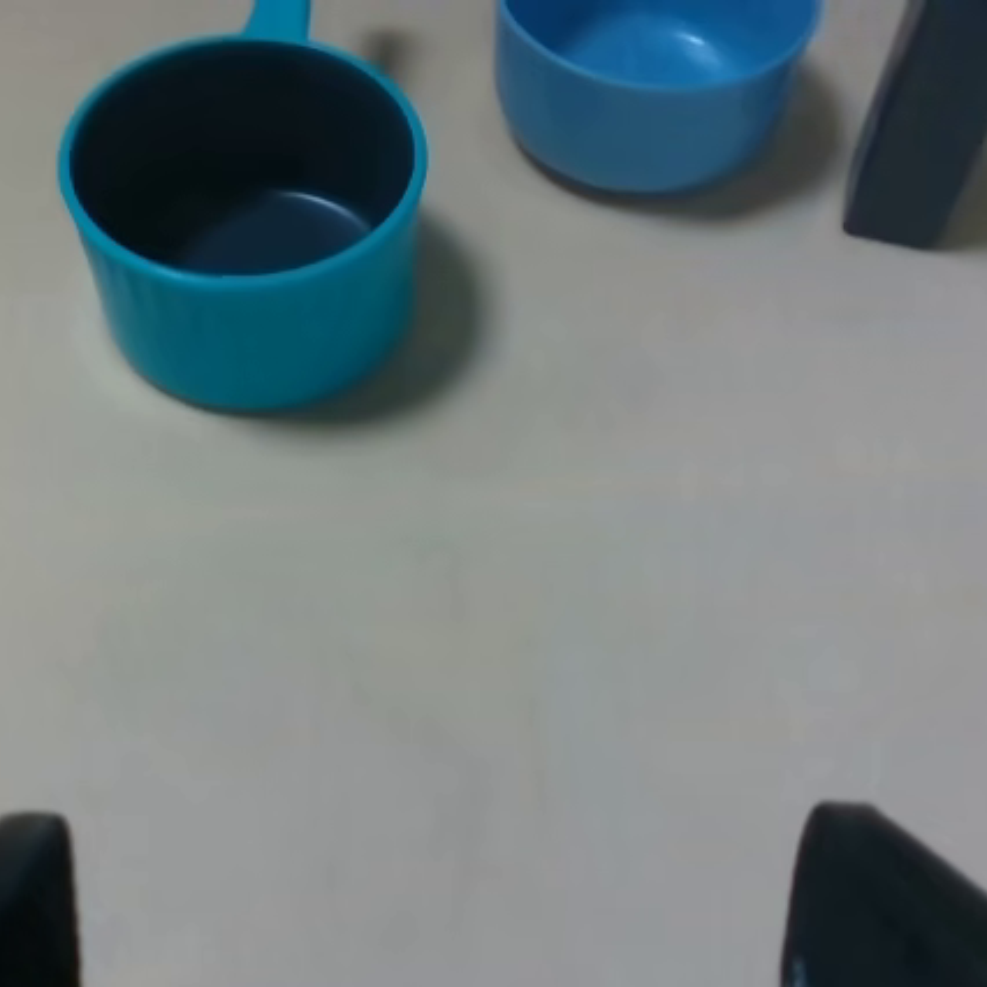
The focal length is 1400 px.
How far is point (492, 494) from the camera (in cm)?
43.2
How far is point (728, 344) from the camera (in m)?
0.464
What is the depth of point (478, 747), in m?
0.386
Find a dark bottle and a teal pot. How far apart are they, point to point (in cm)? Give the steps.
Dark bottle: pixel (944, 112), depth ≈ 43.5 cm
Teal pot: pixel (246, 221), depth ≈ 49.1 cm
Offset across the image ≈ 22.0 cm
Depth offset = 49.1 - 43.5 = 5.6 cm
Distance = √(offset across the image² + depth offset²) = √(22.0² + 5.6²) = 22.7 cm
